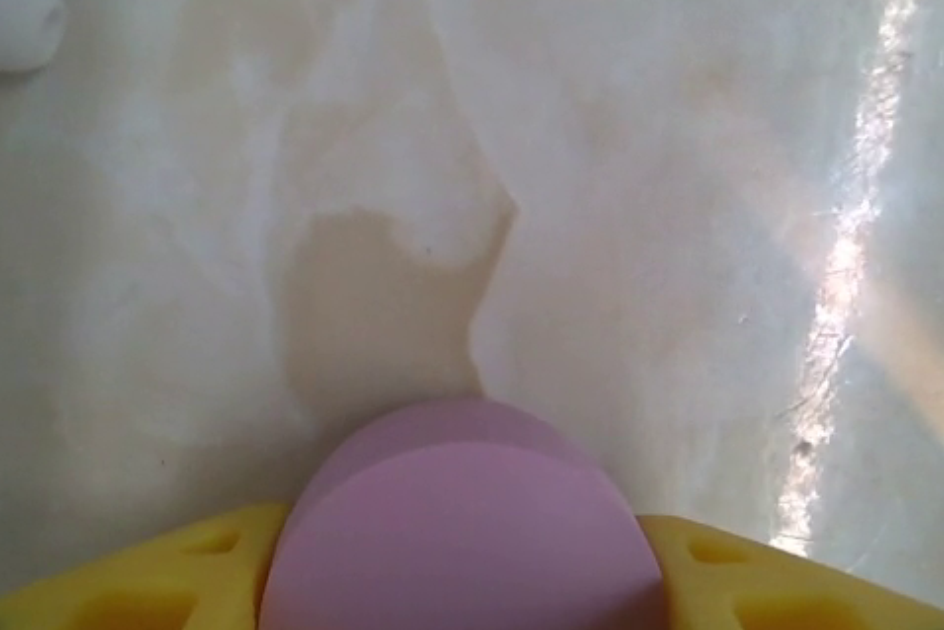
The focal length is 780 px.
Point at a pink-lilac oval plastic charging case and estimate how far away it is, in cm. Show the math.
Position in the image: (467, 579)
Edge pixels: (270, 569), (657, 567)
Apparent size = √((657 − 270)² + (569 − 567)²) = 387 px
Physical size ≈ 3.5 cm
Depth = focal length × physical size / apparent size = 780 × 3.5 / 387 = 7.1 cm
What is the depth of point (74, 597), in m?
0.068
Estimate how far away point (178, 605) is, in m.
0.070
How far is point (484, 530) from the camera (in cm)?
6.9
